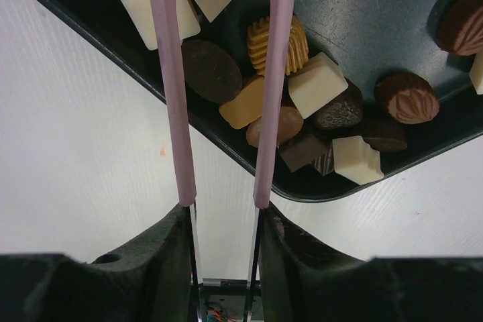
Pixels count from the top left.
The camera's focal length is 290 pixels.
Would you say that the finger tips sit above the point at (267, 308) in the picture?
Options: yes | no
yes
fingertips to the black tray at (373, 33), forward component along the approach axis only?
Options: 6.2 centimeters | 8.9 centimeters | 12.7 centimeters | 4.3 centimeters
6.2 centimeters
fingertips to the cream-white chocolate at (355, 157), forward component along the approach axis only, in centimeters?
2.3 centimeters
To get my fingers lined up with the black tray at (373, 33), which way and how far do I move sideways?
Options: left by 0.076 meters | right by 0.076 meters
right by 0.076 meters
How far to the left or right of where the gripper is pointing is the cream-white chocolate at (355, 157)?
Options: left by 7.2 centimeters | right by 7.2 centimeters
right by 7.2 centimeters
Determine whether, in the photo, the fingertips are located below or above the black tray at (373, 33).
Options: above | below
below
